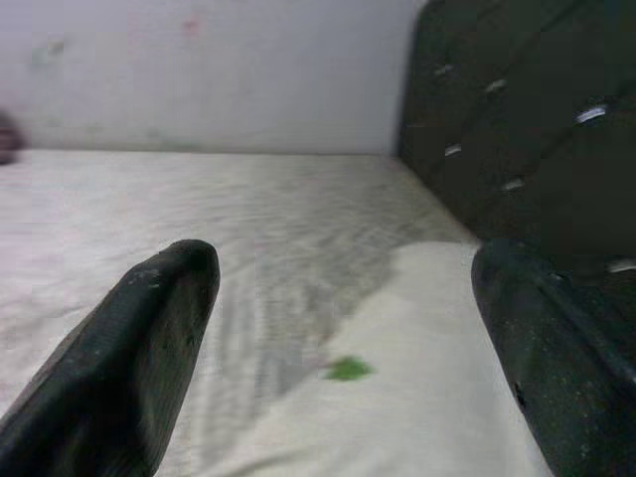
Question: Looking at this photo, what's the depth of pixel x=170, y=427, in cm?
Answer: It's 7.8 centimetres away.

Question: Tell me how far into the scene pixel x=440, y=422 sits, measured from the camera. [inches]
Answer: 13.6 inches from the camera.

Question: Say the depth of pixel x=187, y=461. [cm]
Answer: The depth is 45.5 centimetres.

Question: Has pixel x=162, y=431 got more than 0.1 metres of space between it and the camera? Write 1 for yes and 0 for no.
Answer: 0

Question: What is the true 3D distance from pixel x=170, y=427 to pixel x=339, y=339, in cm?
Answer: Approximately 40.0 centimetres.

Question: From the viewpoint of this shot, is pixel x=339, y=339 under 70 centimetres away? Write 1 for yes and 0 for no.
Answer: 1

